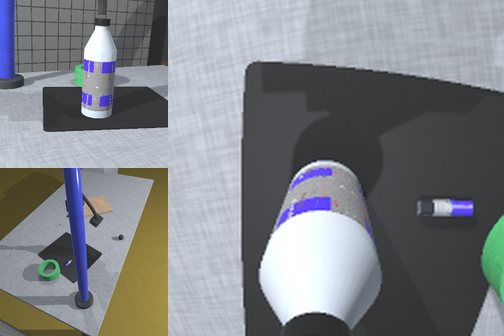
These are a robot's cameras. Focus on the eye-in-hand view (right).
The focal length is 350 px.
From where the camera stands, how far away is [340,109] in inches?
11.10

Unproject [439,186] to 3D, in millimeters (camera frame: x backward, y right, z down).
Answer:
(-299, 92, 15)

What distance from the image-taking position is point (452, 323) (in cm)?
34.0

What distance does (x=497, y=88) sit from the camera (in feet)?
0.917

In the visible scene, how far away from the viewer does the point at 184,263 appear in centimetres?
32.1

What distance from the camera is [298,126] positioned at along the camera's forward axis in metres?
0.285

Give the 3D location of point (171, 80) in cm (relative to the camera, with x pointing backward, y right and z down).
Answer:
(-27.5, -14.4, -8.0)

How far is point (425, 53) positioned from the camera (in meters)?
0.273

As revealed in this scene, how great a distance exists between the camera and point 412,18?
0.265 meters

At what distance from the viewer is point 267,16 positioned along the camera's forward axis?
0.264 m

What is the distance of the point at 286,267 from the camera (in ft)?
0.495

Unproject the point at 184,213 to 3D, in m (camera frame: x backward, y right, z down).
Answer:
(-0.307, -0.145, 0.041)
